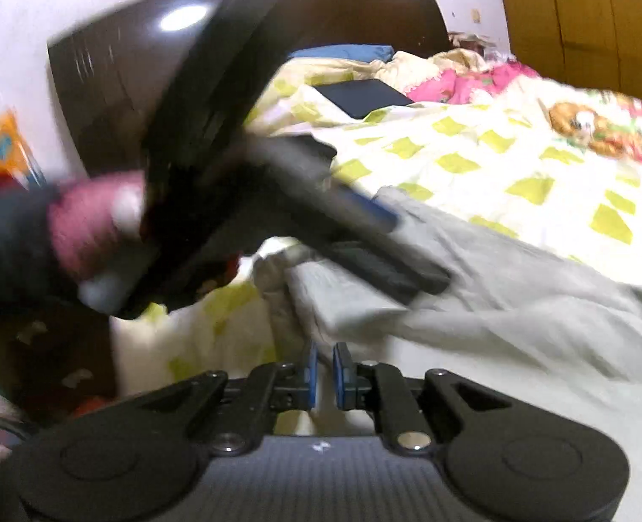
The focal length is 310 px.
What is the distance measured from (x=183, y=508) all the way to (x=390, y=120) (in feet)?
2.143

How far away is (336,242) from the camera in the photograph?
143 millimetres

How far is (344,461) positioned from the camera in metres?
0.049

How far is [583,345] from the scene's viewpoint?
13.2 cm

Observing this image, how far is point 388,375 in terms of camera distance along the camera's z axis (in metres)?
0.090

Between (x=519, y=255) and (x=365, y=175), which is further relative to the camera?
(x=365, y=175)

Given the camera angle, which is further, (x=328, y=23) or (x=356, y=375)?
(x=328, y=23)

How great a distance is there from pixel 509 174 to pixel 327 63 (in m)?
0.581

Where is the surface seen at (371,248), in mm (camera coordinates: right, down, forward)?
(22, -6, 138)

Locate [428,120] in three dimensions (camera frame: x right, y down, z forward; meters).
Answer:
(0.194, -0.255, 0.509)

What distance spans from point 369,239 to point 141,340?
0.929 ft

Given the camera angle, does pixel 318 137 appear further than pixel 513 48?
No

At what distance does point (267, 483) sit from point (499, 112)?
61.1cm

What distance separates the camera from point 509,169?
344mm

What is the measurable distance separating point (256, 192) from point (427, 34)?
56.85 inches

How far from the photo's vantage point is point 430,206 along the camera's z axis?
29.4 cm

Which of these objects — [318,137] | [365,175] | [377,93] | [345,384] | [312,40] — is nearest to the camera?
[345,384]

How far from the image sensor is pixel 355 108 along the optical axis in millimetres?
654

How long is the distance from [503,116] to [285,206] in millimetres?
523

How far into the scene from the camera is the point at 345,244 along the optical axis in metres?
0.143

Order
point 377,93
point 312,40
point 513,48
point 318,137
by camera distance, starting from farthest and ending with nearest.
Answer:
point 513,48 → point 312,40 → point 377,93 → point 318,137

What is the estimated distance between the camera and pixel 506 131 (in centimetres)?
42.2

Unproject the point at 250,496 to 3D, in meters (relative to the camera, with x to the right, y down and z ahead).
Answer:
(-0.011, 0.038, 0.039)
